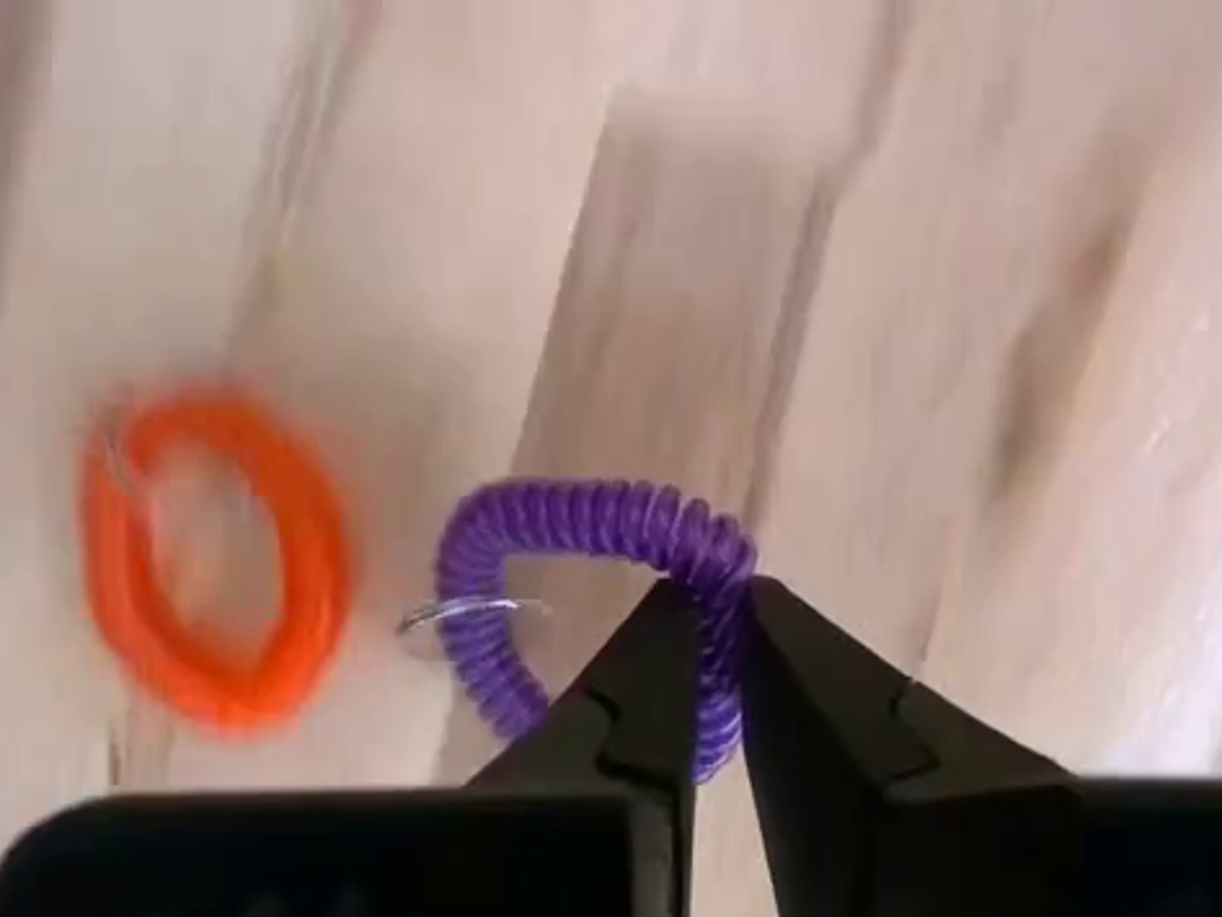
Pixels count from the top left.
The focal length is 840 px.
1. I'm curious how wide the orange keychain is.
approx. 4 centimeters
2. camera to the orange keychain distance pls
approx. 14 centimeters
